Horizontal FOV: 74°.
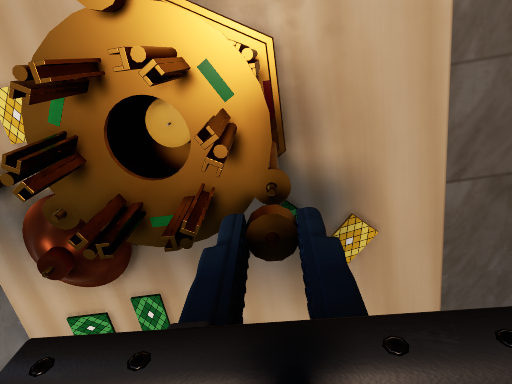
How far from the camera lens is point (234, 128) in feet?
0.617

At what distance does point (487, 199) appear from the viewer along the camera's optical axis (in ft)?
4.038

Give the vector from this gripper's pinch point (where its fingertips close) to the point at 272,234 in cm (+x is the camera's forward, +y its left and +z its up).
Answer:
(0.1, 0.0, -0.3)

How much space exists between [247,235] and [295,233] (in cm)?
2.2

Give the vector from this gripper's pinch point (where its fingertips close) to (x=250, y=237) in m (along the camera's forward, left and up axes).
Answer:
(-0.008, 0.010, -0.003)

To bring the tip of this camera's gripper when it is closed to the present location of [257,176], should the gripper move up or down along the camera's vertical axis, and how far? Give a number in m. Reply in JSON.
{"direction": "up", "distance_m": 0.027}

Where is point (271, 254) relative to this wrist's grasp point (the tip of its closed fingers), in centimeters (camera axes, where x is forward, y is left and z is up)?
(-0.5, 0.1, -1.1)

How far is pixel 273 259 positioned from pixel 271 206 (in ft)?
0.081

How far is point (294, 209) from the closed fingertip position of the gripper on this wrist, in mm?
182

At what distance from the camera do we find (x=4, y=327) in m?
1.538

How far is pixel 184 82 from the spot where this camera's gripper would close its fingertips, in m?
0.096

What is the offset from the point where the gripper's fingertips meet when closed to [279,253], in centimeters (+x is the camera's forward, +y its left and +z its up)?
(-0.6, -0.3, -1.1)

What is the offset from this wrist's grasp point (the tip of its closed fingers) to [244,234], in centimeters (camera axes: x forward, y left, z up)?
(-1.0, 1.3, -0.1)

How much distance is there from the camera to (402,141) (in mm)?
317

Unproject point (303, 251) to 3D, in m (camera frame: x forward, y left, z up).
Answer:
(0.126, -0.018, -0.022)

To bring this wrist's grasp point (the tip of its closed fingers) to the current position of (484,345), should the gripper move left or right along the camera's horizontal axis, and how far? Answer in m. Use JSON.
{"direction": "right", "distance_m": 0.034}

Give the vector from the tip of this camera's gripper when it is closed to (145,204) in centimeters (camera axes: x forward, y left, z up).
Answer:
(5.6, 7.9, 1.0)

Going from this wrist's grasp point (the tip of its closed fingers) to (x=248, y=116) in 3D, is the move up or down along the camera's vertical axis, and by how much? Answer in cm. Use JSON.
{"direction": "up", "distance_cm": 6.1}

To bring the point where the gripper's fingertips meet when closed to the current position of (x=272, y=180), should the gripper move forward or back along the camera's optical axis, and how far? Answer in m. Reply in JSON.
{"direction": "forward", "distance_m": 0.047}
